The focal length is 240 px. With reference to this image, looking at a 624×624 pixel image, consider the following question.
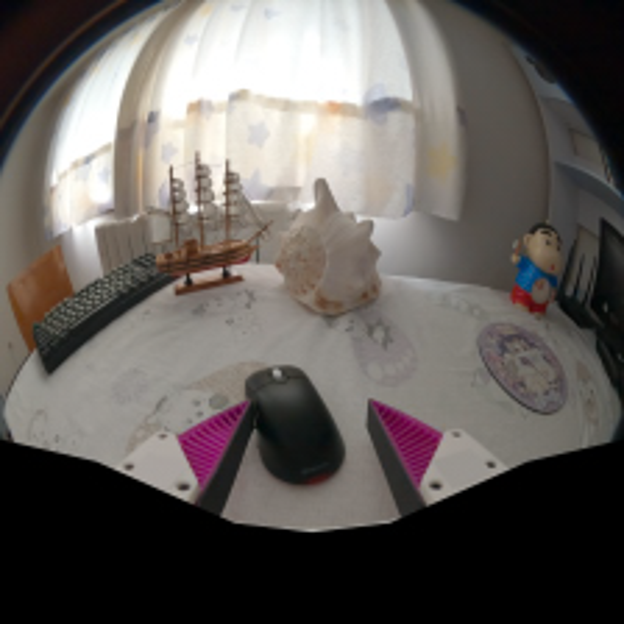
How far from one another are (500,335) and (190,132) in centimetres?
87.8

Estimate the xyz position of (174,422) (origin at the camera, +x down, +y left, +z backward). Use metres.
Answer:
(0.105, 0.130, -0.185)

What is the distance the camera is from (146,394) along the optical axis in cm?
20.4

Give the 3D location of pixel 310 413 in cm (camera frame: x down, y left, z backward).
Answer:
(7.5, 0.1, -16.8)

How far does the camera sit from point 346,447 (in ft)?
0.604

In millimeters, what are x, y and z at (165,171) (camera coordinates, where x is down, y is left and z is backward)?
(-455, 478, -584)

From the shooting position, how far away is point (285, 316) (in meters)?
0.353

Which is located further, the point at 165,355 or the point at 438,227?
the point at 438,227

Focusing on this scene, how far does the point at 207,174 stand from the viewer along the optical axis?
1.030 ft

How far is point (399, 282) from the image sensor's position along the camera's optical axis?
479 mm

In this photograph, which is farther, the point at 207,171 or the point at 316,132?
the point at 316,132

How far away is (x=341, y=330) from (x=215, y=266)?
241mm

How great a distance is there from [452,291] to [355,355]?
321 mm

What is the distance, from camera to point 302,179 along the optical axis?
623mm

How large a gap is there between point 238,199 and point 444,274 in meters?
0.660

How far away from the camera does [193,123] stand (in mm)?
464

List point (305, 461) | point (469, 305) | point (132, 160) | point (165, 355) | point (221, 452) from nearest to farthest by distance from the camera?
point (221, 452), point (305, 461), point (165, 355), point (469, 305), point (132, 160)

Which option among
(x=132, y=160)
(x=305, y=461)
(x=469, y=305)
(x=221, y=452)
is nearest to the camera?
(x=221, y=452)

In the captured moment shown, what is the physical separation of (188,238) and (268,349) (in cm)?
23.4

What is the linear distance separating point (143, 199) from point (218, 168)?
10.67 inches

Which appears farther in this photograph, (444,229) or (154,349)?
(444,229)

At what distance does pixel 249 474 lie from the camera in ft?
0.508

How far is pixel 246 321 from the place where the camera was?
0.334 m
